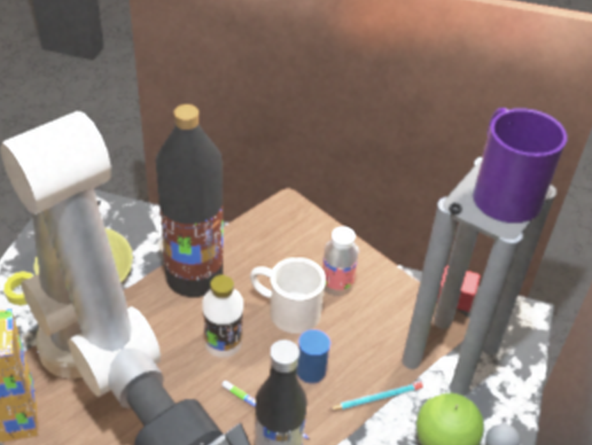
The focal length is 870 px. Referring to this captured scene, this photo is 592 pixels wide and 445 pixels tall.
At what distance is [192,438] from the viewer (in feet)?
3.090

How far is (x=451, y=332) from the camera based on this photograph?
1.262 m

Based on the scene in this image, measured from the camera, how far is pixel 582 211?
2644mm

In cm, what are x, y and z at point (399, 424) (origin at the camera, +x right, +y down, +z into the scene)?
(13.5, 26.4, 115.0)

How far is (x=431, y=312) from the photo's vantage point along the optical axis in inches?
44.42

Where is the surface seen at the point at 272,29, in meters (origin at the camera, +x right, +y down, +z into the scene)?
(-0.043, -0.339, 1.540)

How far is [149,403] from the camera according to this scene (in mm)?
985

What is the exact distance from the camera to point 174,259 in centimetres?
123.0

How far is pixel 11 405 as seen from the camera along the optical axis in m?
1.041

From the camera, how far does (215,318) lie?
1.148 m

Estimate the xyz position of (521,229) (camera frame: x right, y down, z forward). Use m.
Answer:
(0.247, 0.008, 0.986)

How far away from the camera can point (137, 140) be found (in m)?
2.777
